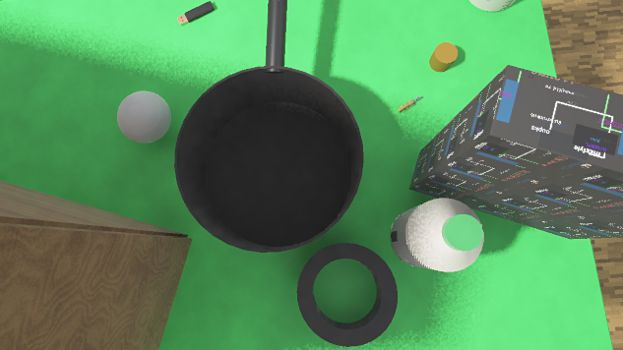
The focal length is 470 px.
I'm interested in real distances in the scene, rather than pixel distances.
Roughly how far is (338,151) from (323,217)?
0.086 m

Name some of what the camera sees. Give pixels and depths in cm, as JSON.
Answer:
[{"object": "cylinder", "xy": [443, 57], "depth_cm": 59.1}, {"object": "pot", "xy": [270, 143], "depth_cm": 60.6}, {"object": "USB stick", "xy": [196, 13], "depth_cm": 63.0}]

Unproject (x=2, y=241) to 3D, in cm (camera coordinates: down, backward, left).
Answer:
(3.5, -23.7, 16.1)

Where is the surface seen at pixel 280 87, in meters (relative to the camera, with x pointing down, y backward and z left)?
(-0.106, -0.564, 0.037)

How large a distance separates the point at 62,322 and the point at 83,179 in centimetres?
32.9

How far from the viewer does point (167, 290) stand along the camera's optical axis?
54.7 cm

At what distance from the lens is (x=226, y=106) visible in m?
0.569

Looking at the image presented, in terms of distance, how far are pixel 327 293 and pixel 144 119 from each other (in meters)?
0.306

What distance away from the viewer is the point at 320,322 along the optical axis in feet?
1.737

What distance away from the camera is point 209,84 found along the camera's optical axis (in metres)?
0.625

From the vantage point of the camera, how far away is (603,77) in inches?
53.77

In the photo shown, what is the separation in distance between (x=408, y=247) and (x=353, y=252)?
85 mm

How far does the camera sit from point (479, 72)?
61.9 cm

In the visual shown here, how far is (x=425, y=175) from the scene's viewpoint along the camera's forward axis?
506 mm

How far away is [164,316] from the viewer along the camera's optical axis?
1.846 ft
